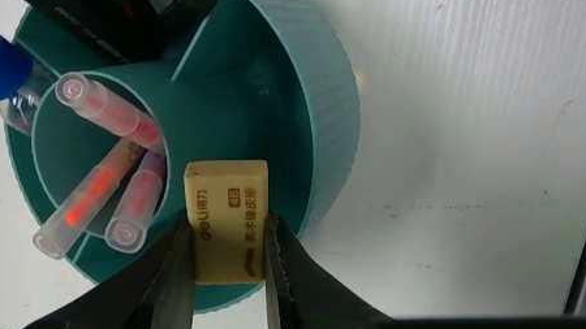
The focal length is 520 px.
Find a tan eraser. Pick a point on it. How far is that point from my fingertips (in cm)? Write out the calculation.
Where the fingertips would meet: pixel (231, 227), depth ~ 14.9 cm
Tan eraser: pixel (225, 193), depth ~ 13.4 cm
Forward = object depth - fingertip depth = 13.4 - 14.9 = -1.5 cm
Right of the fingertips ~ -0.1 cm
Down from the fingertips ~ -1.1 cm
Distance = sqrt(forward**2 + right**2 + down**2) = sqrt((-1.5)**2 + (-0.1)**2 + (-1.1)**2) = 1.9 cm
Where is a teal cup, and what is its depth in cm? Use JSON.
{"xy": [257, 86], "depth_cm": 24.7}
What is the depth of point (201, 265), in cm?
14.3
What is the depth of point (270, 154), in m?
0.254
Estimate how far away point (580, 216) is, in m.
0.233
